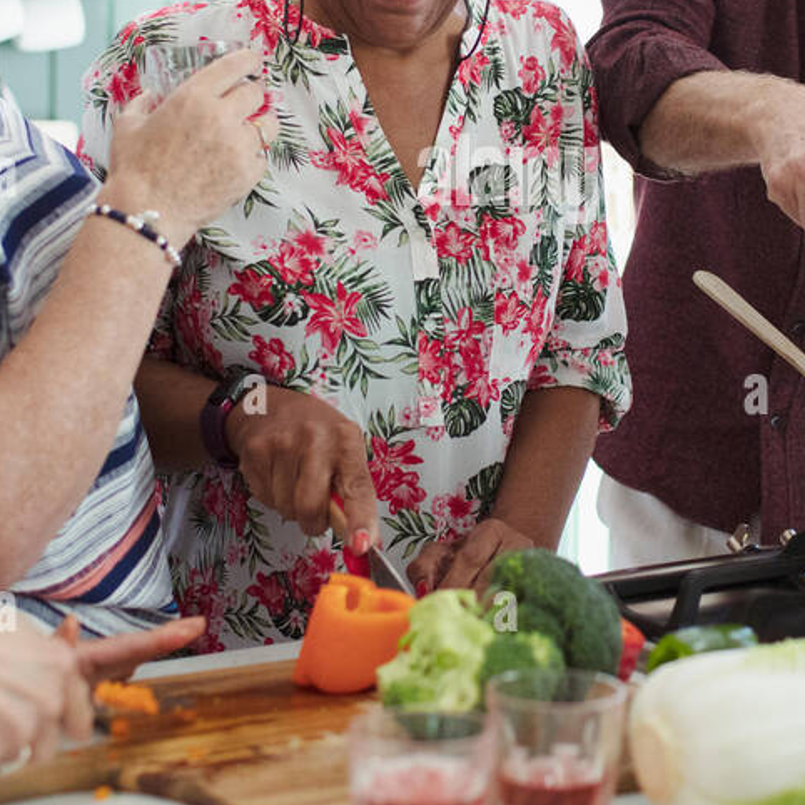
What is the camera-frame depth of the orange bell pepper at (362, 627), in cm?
122.3
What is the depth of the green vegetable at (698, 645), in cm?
110.9
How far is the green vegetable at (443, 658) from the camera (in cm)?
104.9
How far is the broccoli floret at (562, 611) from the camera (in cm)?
113.6
